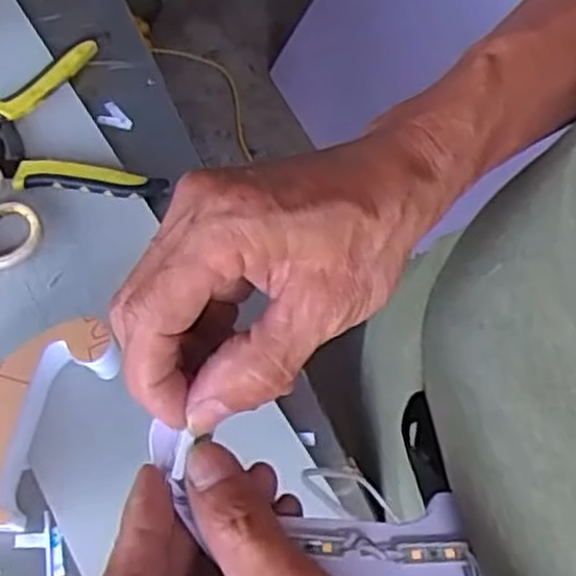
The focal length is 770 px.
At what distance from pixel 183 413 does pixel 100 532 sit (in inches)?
7.63

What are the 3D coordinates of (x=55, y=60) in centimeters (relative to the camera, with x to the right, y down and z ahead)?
(-17.0, -16.7, 53.4)

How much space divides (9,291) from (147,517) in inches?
10.41

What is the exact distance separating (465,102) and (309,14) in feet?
3.72

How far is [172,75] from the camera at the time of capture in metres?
1.44

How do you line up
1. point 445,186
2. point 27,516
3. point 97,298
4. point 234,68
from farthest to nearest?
1. point 234,68
2. point 97,298
3. point 27,516
4. point 445,186

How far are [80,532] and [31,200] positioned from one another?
0.21 m

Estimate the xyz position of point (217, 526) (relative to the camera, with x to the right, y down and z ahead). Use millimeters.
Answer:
(-23, 74, 252)

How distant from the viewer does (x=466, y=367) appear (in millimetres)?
296

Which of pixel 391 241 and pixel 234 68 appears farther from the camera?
pixel 234 68

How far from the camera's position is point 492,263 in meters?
0.30

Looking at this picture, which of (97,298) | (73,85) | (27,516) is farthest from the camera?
(73,85)

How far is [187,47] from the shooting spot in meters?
1.48

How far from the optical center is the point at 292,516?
284 millimetres

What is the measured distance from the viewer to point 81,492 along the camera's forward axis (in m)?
0.44

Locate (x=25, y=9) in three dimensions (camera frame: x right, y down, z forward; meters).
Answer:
(-0.206, -0.219, 0.567)

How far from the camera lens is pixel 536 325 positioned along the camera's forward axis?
0.27 m

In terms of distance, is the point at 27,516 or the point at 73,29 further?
the point at 73,29

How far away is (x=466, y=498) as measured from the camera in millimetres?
290

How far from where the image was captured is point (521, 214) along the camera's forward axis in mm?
297

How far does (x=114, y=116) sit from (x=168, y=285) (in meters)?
0.32

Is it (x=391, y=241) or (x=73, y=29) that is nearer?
(x=391, y=241)

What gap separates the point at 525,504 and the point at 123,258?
12.07 inches
